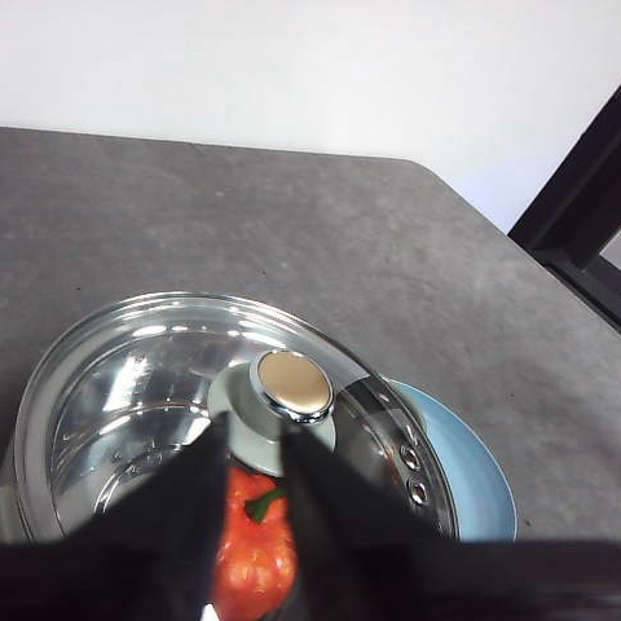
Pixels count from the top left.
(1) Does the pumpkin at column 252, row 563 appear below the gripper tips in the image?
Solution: yes
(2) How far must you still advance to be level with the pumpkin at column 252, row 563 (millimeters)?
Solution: 109 mm
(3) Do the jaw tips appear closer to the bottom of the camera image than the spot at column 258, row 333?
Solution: yes
